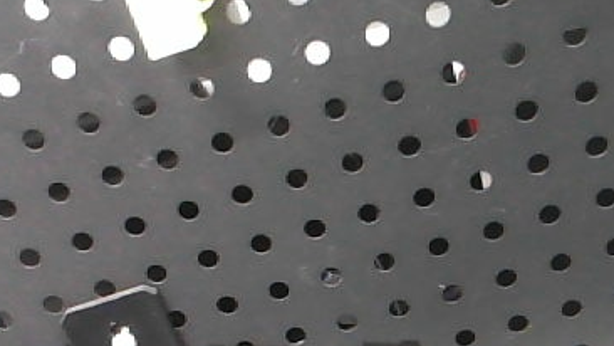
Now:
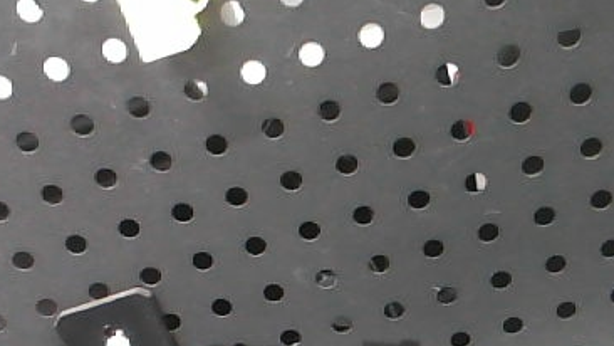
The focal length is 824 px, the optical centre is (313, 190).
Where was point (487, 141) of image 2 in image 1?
[492, 140]
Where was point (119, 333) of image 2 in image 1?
[125, 330]
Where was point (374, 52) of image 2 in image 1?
[380, 51]
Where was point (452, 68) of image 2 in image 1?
[457, 66]
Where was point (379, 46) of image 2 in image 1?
[385, 44]
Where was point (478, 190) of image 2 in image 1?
[484, 188]
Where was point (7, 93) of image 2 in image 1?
[14, 91]
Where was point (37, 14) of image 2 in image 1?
[44, 12]
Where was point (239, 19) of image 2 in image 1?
[244, 17]
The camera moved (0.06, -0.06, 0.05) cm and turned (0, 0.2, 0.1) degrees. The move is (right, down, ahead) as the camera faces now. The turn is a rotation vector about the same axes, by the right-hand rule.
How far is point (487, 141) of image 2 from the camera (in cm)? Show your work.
Match in image 1: (492, 140)
Lens distortion: small
Corrected for the turn = (492, 140) rotated by (0, -0.2, -0.1) degrees = (489, 140)
Disparity in x = 489 − 487 = 2 px, too small to triangulate
Estimated depth ≈ 22.4 cm
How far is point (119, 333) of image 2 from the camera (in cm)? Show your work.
Match in image 1: (125, 330)
Lens distortion: small
Corrected for the turn = (125, 330) rotated by (0, -0.2, -0.1) degrees = (122, 330)
Disparity in x = 122 − 119 = 3 px, too small to triangulate
Estimated depth ≈ 23.8 cm
